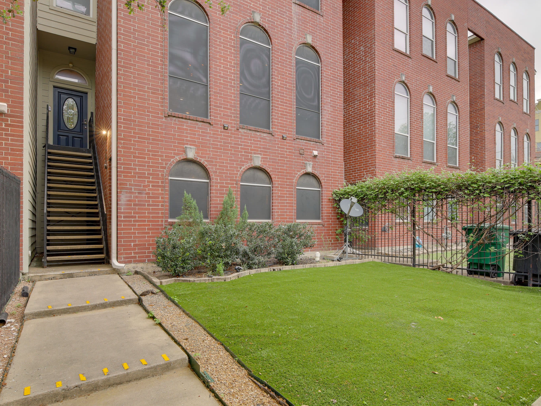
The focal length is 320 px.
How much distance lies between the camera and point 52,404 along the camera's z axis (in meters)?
2.40

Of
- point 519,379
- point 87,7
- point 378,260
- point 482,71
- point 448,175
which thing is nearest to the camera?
point 519,379

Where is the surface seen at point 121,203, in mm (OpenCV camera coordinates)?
(-3249, 46, 7557)

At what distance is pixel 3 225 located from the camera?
4.81m

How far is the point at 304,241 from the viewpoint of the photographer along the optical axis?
839 cm

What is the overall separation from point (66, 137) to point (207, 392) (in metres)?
12.3

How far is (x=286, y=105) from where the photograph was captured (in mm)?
10046

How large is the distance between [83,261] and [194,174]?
3291mm

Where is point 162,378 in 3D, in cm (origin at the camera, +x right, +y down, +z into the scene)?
(-87, 145, 266)

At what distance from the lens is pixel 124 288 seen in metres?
5.31

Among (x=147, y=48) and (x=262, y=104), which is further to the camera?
(x=262, y=104)

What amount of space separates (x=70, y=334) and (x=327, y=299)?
127 inches

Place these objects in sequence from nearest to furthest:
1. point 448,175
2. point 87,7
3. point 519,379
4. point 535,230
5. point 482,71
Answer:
point 519,379
point 535,230
point 448,175
point 87,7
point 482,71

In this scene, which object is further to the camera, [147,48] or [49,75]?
[49,75]

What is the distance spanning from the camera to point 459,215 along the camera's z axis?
292 inches

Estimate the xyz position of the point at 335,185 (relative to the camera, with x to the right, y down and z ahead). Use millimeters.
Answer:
(2239, -583, 10704)

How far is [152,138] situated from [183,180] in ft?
3.87

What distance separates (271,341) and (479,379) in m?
1.94

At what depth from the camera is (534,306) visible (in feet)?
14.2

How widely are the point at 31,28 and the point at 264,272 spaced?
7.60 meters

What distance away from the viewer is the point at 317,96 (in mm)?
10838

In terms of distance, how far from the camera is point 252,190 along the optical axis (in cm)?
926

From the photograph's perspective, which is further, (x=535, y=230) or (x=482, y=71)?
(x=482, y=71)
